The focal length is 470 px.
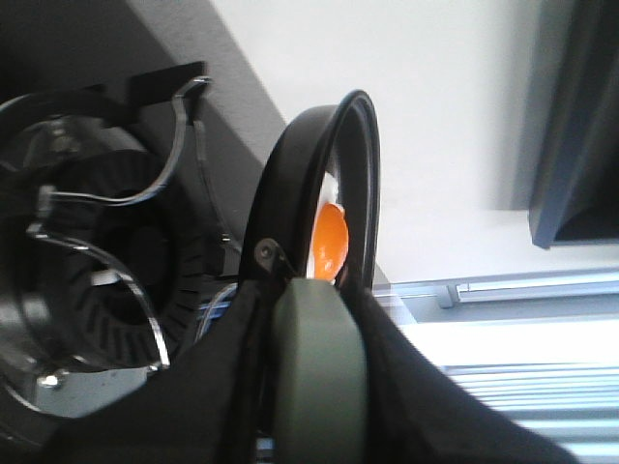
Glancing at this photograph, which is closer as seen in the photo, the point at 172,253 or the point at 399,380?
the point at 399,380

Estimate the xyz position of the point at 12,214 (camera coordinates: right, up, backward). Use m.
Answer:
(-0.100, -0.001, -0.161)

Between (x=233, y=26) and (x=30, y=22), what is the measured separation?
0.225 meters

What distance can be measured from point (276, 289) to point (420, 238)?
0.829 m

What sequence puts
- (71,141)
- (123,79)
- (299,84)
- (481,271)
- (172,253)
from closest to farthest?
(71,141) → (172,253) → (123,79) → (299,84) → (481,271)

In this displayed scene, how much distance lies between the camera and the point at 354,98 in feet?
0.650

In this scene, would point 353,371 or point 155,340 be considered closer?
point 353,371

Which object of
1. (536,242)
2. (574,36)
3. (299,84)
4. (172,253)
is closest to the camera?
(172,253)

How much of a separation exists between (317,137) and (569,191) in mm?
565

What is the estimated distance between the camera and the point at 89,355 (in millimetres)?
216

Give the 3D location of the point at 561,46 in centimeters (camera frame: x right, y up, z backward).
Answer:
(23.9, 15.6, -45.5)

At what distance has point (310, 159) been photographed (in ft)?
0.532

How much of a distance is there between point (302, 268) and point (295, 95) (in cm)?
40.6

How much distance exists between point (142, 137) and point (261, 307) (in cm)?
22.2

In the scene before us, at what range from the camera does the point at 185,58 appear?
399mm

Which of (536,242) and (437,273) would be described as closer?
(536,242)

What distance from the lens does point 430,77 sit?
496 millimetres

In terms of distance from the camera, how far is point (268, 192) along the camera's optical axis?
163 millimetres

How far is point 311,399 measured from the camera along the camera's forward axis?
0.083 metres

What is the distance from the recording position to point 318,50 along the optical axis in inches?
18.24

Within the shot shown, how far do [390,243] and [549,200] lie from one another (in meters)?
0.347

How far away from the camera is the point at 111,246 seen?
23.1 cm

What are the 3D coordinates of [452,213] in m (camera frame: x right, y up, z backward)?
(0.243, -0.005, -0.813)
